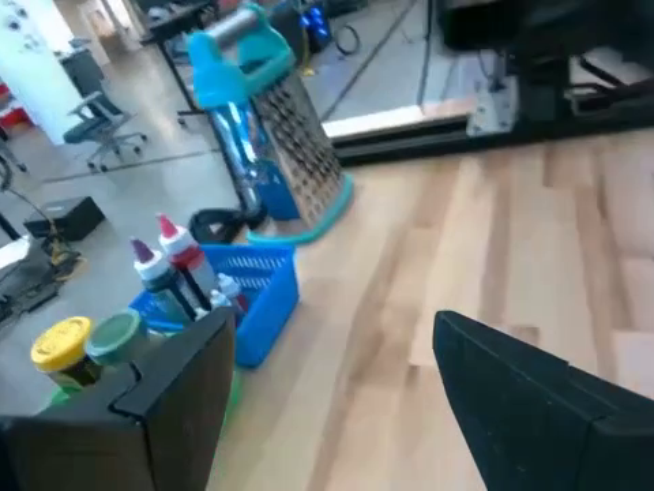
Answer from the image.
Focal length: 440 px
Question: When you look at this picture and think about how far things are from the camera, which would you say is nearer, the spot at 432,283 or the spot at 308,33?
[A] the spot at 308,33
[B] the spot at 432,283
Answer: B

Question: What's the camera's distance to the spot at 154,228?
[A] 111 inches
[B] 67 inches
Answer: A

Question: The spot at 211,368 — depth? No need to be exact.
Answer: 3 inches

